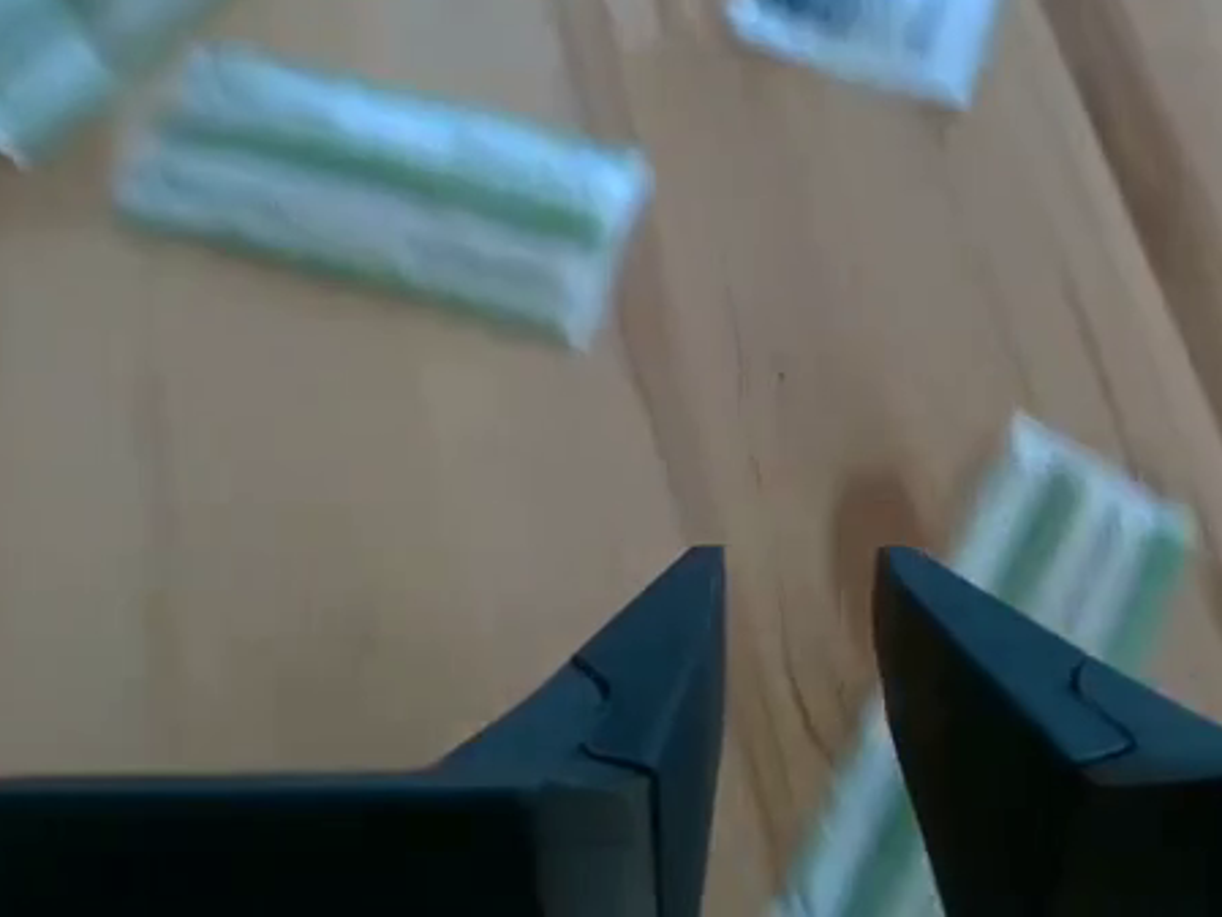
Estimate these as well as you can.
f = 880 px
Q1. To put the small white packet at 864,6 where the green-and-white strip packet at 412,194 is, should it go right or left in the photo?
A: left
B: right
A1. A

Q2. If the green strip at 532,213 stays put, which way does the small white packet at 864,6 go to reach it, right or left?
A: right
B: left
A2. B

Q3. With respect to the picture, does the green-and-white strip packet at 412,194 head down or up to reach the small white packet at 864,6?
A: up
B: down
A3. A

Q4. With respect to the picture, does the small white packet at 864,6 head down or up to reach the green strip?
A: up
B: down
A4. B

